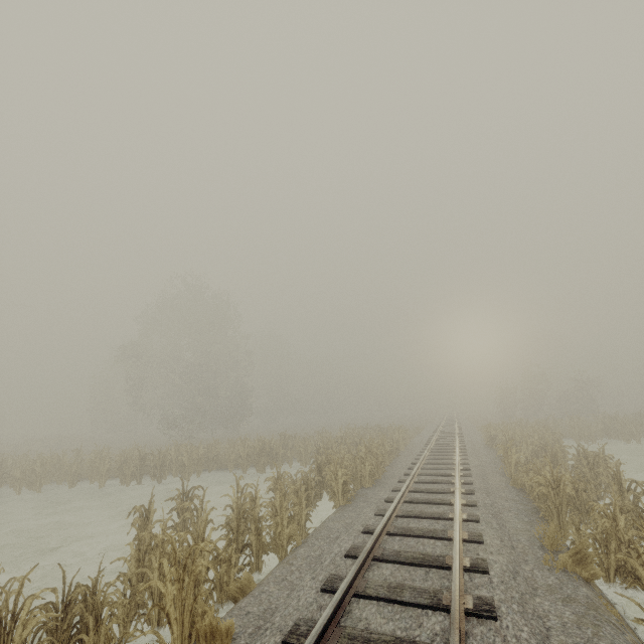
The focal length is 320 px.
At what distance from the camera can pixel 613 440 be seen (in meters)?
23.9

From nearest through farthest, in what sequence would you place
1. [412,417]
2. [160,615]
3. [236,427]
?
[160,615] → [236,427] → [412,417]

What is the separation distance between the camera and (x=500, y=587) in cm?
490

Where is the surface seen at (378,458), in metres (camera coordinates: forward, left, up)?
(13.27, -2.34, -5.62)

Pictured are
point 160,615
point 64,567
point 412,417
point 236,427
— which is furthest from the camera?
point 412,417

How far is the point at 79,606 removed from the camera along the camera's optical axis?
473 cm

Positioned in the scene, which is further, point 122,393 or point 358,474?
point 122,393

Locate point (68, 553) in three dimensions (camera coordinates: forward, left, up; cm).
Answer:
(942, 741, -679)

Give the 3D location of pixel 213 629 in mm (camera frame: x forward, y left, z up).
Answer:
(4309, 1447, -4113)

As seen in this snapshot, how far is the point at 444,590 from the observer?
482 centimetres

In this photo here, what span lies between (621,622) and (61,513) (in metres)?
17.8

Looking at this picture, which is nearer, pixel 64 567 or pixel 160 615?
pixel 160 615

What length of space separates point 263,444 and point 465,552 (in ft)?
47.5

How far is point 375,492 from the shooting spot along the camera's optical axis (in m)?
11.1

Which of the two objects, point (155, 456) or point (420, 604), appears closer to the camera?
point (420, 604)

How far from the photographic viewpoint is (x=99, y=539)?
1036 cm

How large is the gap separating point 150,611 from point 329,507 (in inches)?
359

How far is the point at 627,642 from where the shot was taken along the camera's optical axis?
4.05 meters
